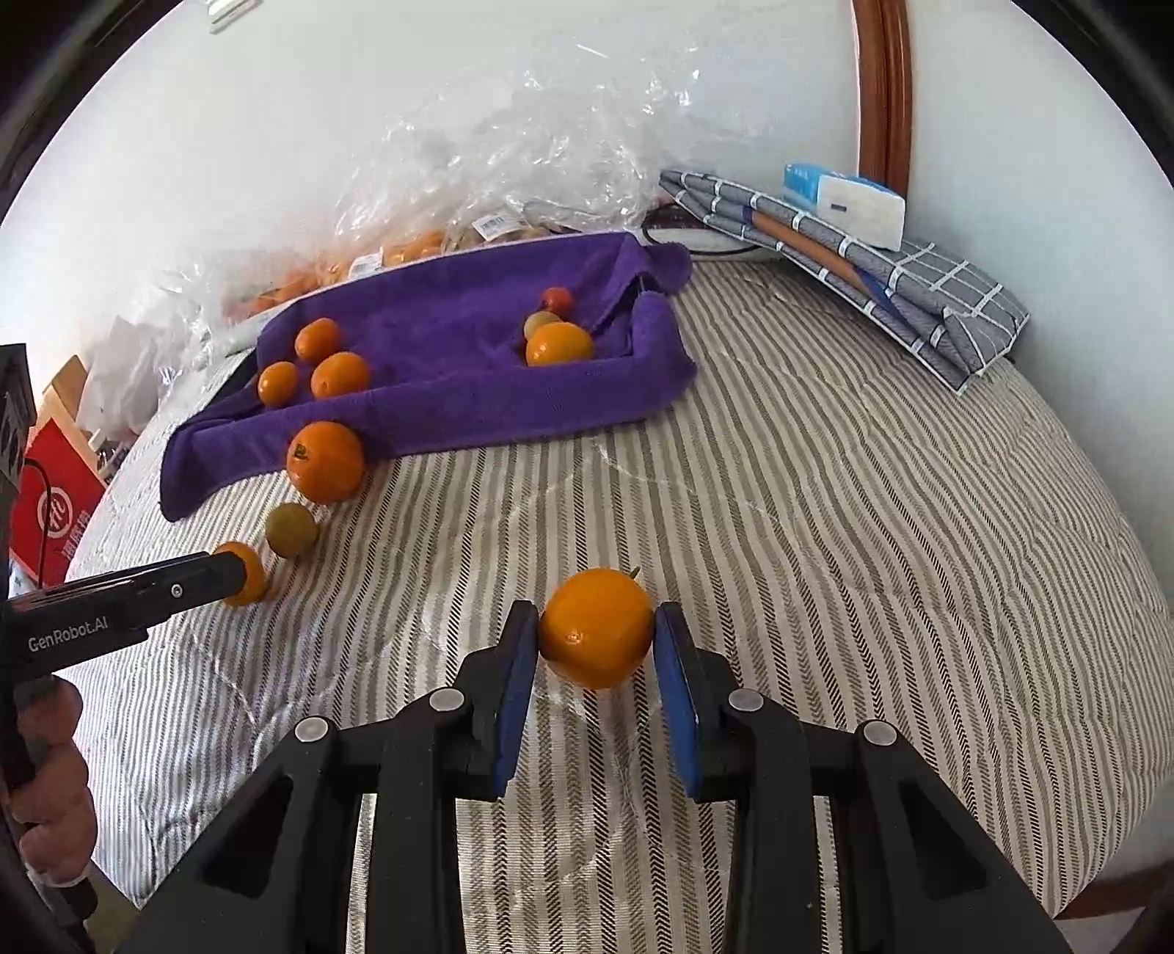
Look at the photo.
> Which of the yellow-green fruit located at column 291, row 531 or the smooth orange fruit located at column 596, row 621 could the wrist camera touch with a shorter straight move? Format: JSON
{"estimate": "the smooth orange fruit"}
> Which side of the yellow-green fruit located at column 291, row 531 is the midpoint between the smooth orange fruit located at column 596, row 621 and the yellow-green fruit located at column 291, row 531, left or right? Format: JSON
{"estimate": "right"}
> If a ripple spread out evenly in all directions from the camera, which object would it pass first, the smooth orange fruit located at column 596, row 621 or the yellow-green fruit located at column 291, row 531? Format: JSON
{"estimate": "the smooth orange fruit"}
